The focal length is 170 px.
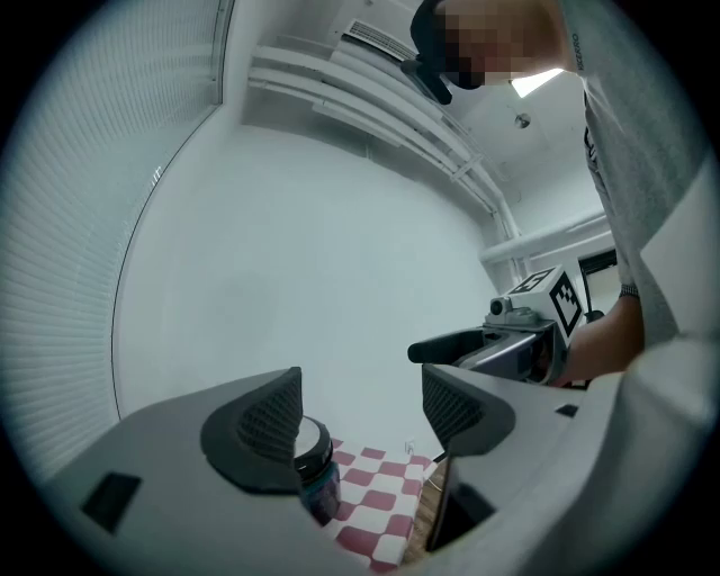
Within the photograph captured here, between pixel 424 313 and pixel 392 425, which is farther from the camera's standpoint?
pixel 424 313

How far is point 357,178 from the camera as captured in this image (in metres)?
1.139

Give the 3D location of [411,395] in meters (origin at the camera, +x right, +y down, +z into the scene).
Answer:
(0.323, 0.715, 0.962)

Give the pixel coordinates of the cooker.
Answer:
(317, 474)

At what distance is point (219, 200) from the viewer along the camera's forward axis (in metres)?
0.674

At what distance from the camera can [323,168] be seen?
1.017m

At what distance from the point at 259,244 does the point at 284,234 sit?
0.136 meters

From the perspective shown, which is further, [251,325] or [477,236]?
[477,236]

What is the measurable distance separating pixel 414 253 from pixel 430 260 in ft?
0.596

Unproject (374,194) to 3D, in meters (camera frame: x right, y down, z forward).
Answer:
(0.096, -0.688, 1.182)

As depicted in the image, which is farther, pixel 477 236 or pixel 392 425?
pixel 477 236

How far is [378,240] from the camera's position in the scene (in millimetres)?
1097

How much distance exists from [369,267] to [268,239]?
1.910 feet

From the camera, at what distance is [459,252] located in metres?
1.594

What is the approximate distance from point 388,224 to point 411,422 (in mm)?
1382

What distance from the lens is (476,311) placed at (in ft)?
5.036

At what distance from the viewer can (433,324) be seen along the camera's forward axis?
3.877 ft

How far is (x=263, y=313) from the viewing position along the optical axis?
69.6cm
